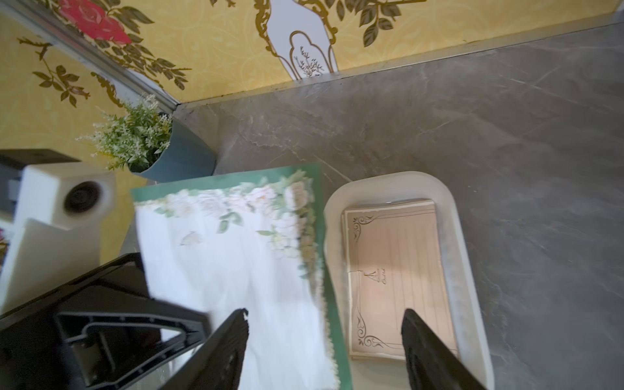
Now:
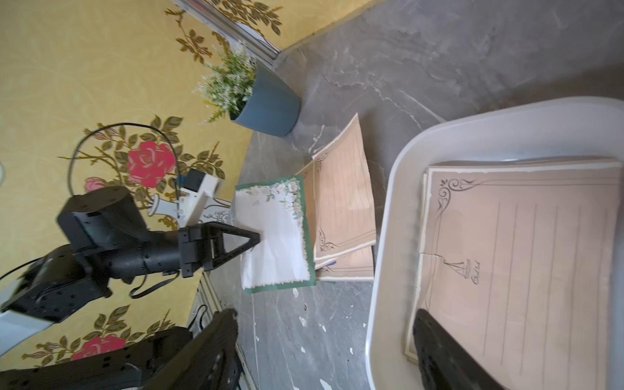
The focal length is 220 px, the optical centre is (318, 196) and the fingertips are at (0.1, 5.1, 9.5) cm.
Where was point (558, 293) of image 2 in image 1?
[424, 275]
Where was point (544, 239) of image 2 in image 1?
[412, 247]
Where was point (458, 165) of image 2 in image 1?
[362, 207]
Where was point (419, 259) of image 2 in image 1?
[348, 277]
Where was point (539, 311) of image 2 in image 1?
[418, 289]
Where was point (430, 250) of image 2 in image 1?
[354, 268]
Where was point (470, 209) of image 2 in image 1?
[373, 236]
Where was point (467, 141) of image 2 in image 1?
[366, 192]
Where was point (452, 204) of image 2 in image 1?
[362, 233]
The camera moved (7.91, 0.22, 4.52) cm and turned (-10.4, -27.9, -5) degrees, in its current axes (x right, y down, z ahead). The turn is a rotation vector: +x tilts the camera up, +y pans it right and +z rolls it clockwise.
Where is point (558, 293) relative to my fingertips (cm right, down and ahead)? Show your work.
Match in image 1: (424, 275)
Lens distortion: small
Corrected for the turn = (424, 275) rotated by (10.4, 27.9, 5) degrees = (589, 276)
Disparity in x = 589 − 558 = 31 px
Pixels from centre = 589 − 318 = 271 px
Depth = (focal length × move right − pixels from centre × move ahead) / disparity = (220 × 7.91 − 271 × 4.52) / 31 = (1740.2 − 1224.92) / 31 = 515.28 / 31 = 16.6 cm
Right of the camera ≈ 18.2 cm
Down from the camera ≈ 6.8 cm
Offset = (right, down, depth) − fingertips = (18.2, 6.8, 16.6) − (0.1, 5.1, 9.5) = (18.1, 1.7, 7.1) cm
Is that point where the fingertips would close? no
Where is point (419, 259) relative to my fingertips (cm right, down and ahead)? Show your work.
Match in image 1: (348, 277)
Lens distortion: small
Corrected for the turn = (348, 277) rotated by (10.4, 27.9, 5) degrees = (463, 253)
Disparity in x = 463 − 419 = 44 px
Pixels from centre = 463 − 318 = 145 px
Depth = (focal length × move right − pixels from centre × move ahead) / disparity = (220 × 7.91 − 145 × 4.52) / 44 = (1740.2 − 655.4) / 44 = 1084.8 / 44 = 24.7 cm
Right of the camera ≈ 11.3 cm
Down from the camera ≈ 6.6 cm
Offset = (right, down, depth) − fingertips = (11.3, 6.6, 24.7) − (0.1, 5.1, 9.5) = (11.2, 1.5, 15.2) cm
Is that point where the fingertips would close? no
